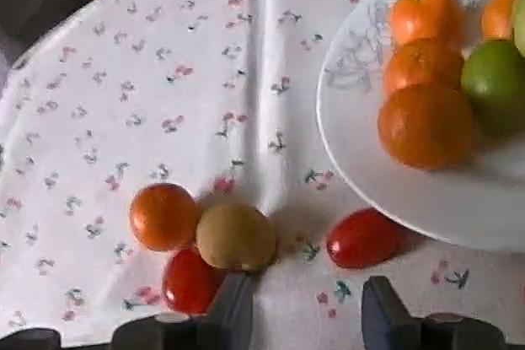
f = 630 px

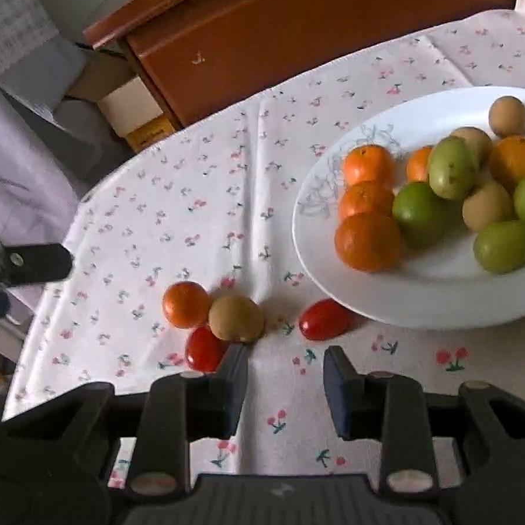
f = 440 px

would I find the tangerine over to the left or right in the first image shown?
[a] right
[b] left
[a]
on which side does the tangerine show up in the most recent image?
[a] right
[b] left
[a]
